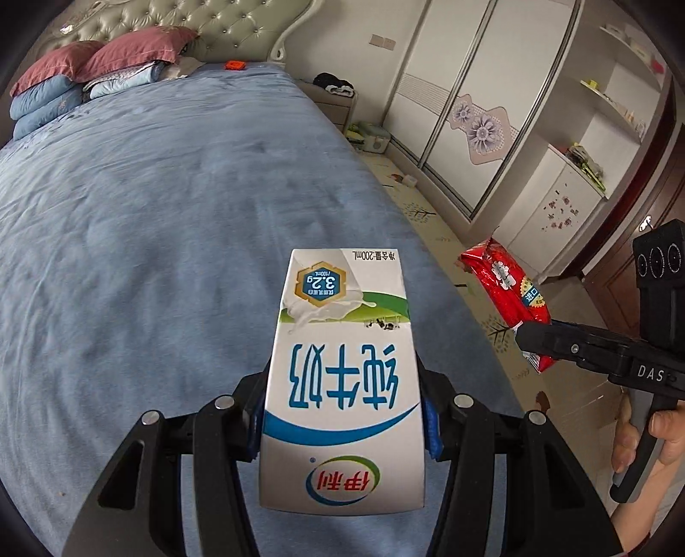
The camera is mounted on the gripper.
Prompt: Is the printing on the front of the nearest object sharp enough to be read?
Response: Yes, the large printing on it is in clear focus, although it appears upside down.

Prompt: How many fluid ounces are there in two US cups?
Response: There are 16 US fluid ounces in two US cups.

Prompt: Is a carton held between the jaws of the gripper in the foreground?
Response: Yes, it is.

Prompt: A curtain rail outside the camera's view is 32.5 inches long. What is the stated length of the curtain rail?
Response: 32.5 inches

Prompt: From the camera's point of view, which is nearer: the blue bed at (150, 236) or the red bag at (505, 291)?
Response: red bag

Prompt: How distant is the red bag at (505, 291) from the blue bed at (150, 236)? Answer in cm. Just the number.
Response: 28.4

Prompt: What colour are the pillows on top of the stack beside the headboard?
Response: The pillows on top of the stack are a dusty pink.

